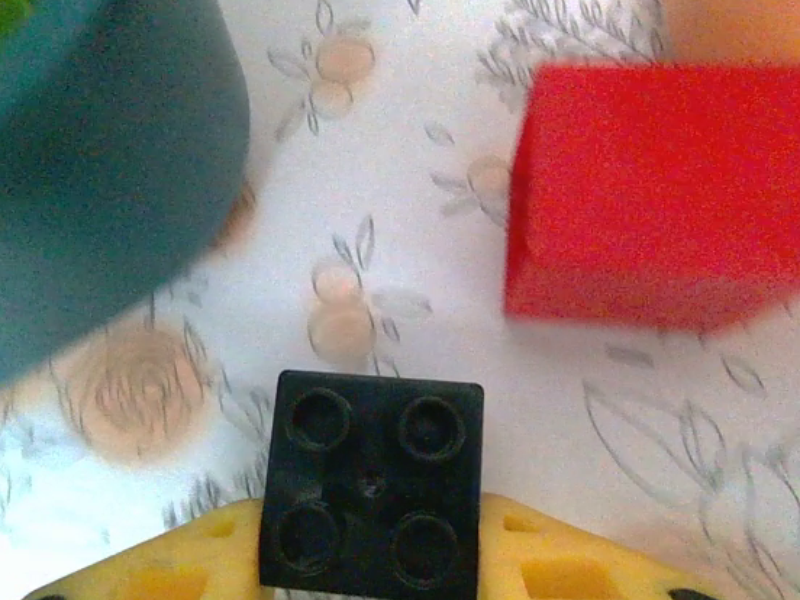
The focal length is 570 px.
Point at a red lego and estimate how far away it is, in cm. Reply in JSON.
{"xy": [664, 180], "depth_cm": 7.6}
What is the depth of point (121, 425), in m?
0.110
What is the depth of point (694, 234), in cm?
7.4
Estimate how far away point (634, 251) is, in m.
0.075
